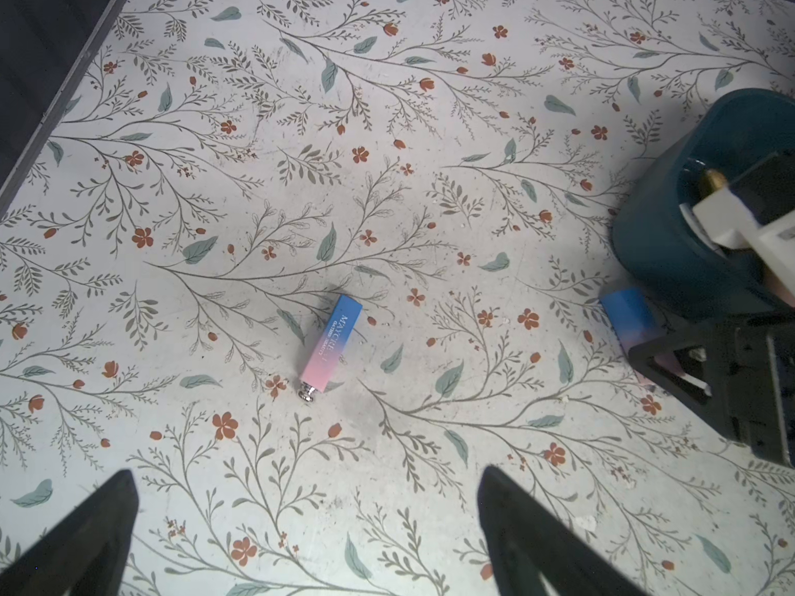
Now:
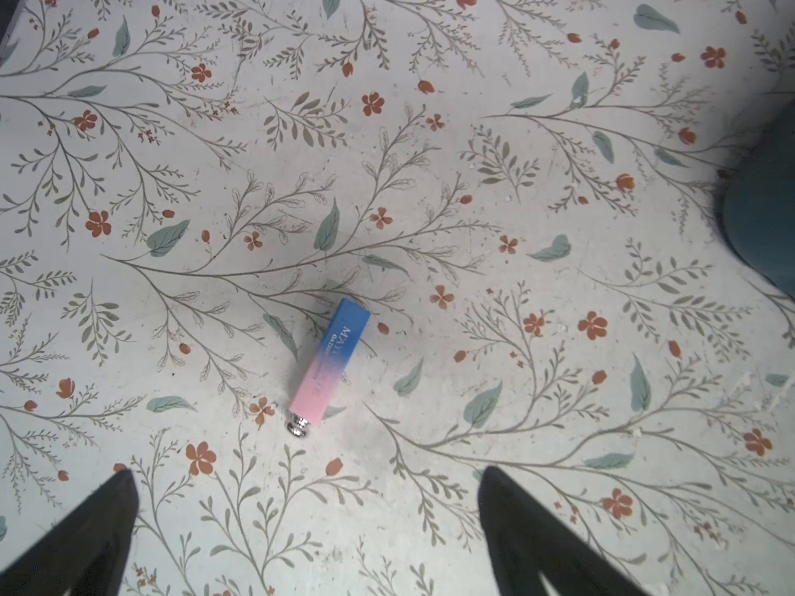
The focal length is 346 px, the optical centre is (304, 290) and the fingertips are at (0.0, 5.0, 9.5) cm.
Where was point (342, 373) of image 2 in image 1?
[340, 355]
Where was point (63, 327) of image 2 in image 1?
[109, 319]
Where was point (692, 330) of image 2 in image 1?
[599, 322]
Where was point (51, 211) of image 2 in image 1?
[103, 227]
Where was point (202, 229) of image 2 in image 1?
[228, 243]
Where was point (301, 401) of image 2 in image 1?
[308, 378]
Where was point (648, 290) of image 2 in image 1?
[566, 293]
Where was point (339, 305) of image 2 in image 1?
[337, 302]
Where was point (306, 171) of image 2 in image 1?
[310, 201]
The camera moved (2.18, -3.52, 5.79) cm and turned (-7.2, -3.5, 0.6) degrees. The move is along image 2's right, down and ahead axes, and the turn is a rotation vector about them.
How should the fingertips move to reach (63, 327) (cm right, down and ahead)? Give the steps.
In image 1: (109, 319)
Lens distortion: small
With the camera's turn undone = (109, 319) rotated by (7.2, 3.5, -0.6) degrees = (137, 277)
Parallax in x = 137 - 63 = 74 px
Pixels from centre = 137 - 304 = -167 px
Depth = (focal length * move right - pixels from centre * move ahead) / parallax = (346 * 2.18 - (-167) * 5.79) / 74 = (754.28 - (-966.93)) / 74 = 1721.21 / 74 = 23.3 cm
Right of the camera = (x - centre x) * depth / focal length = (63 - 304) * 23.3 / 346 = -16.2 cm
Down from the camera = (y - centre y) * depth / focal length = (327 - 290) * 23.3 / 346 = 2.5 cm
From the fingertips = (right, down, depth) - fingertips = (-16.2, 2.5, 23.3) - (0.0, 5.0, 9.5) = (-16.2, -2.5, 13.8) cm
Between the fingers? no
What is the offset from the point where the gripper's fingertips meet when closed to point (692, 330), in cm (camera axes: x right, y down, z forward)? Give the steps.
In image 1: (599, 322)
Lens distortion: small
With the camera's turn undone = (599, 322) rotated by (7.2, 3.5, -0.6) degrees = (637, 276)
Parallax in x = 637 - 692 = -55 px
Pixels from centre = 637 - 304 = 333 px
Depth = (focal length * move right - pixels from centre * move ahead) / parallax = (346 * 2.18 - 333 * 5.79) / (-55) = (754.28 - 1928.07) / (-55) = -1173.79 / (-55) = 21.3 cm
Right of the camera: about 24.0 cm
Down from the camera: about 2.3 cm
From the fingertips = (right, down, depth) - fingertips = (24.0, 2.3, 21.3) - (0.0, 5.0, 9.5) = (24.0, -2.7, 11.8) cm
Between the fingers? no
